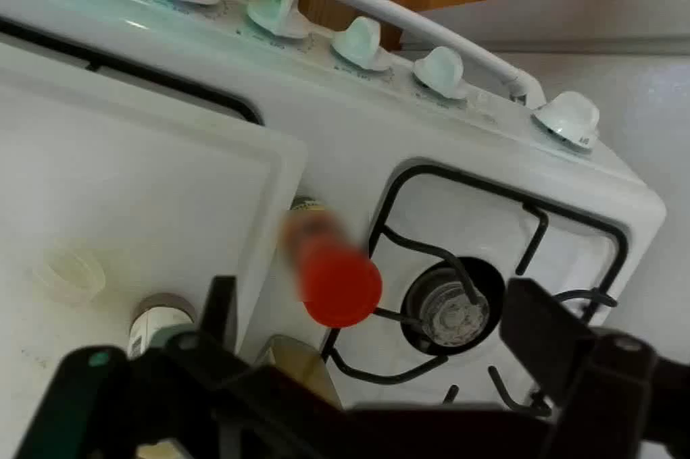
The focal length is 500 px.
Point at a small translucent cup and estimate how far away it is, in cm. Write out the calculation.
Pixel: (71, 275)
Edge pixels: (53, 251), (91, 301)
Apparent size = √((91 - 53)² + (301 - 251)²) = 63 px
True size ≈ 4.0 cm
Distance = focal length × true size / apparent size = 500 × 4.0 / 63 = 31.7 cm
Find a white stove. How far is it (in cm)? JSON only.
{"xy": [338, 152], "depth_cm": 34.3}
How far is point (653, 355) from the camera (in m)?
0.11
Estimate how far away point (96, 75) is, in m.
0.28
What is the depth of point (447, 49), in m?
0.37
